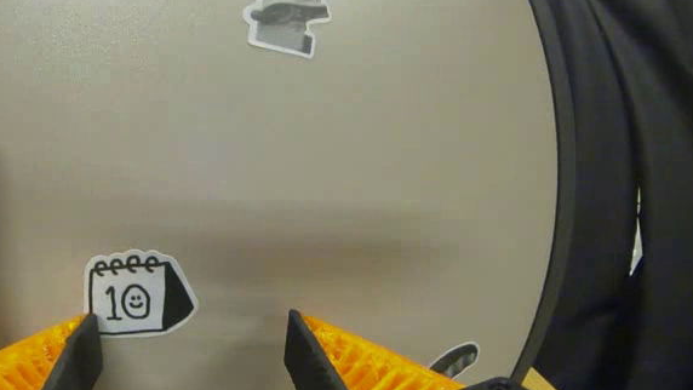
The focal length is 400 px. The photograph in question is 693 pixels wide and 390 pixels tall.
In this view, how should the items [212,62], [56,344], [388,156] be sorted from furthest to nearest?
[388,156], [212,62], [56,344]

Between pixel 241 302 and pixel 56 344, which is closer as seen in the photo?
pixel 56 344

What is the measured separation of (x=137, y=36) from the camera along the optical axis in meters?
0.115

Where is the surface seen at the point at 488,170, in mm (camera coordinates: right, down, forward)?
(78, -13, 202)

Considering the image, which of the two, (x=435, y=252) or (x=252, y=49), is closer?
(x=252, y=49)

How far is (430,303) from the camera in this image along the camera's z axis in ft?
0.637

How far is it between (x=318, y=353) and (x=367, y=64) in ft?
0.421

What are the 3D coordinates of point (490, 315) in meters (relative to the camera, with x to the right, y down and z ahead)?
(0.095, 0.082, 0.222)

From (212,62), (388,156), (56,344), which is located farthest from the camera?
(388,156)

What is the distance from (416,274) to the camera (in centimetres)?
18.5

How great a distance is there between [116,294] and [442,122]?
16.5 cm

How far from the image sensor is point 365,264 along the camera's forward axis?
0.558ft

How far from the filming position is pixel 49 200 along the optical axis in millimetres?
107

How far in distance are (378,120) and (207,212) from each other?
3.28 inches

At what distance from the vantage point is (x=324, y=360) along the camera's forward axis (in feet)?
0.380

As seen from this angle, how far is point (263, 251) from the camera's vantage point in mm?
148

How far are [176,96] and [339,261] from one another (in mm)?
100

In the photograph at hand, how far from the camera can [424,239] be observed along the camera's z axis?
0.605 feet

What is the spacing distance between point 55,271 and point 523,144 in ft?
0.809

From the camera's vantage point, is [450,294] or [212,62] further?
[450,294]

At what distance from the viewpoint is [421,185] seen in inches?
7.06

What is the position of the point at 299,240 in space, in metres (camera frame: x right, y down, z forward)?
(-0.018, 0.020, 0.154)
